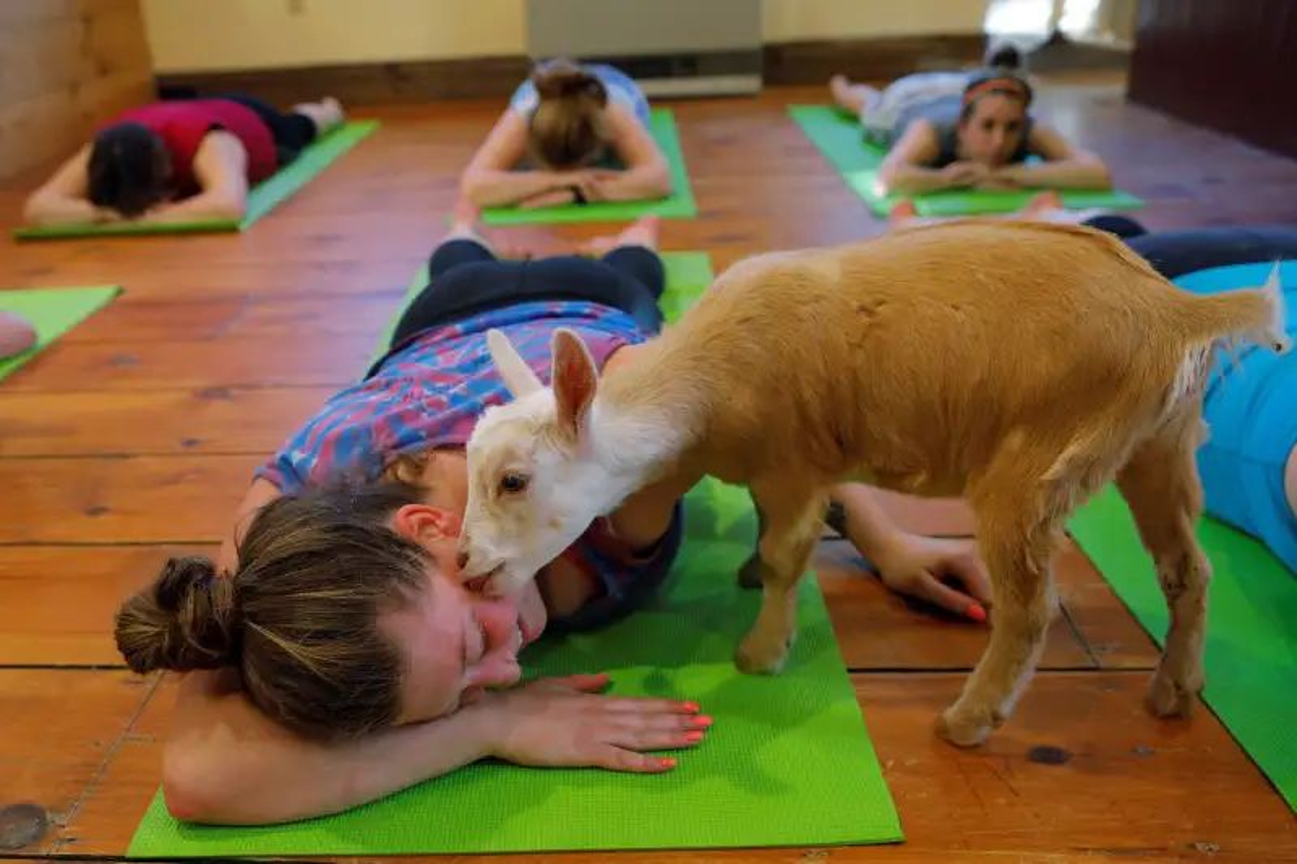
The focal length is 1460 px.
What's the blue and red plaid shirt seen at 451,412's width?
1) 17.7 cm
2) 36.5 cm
2) 36.5 cm

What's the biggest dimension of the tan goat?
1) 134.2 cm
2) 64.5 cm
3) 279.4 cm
2) 64.5 cm

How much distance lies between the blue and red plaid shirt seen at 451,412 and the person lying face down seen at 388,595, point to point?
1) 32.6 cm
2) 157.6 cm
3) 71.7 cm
1) 32.6 cm

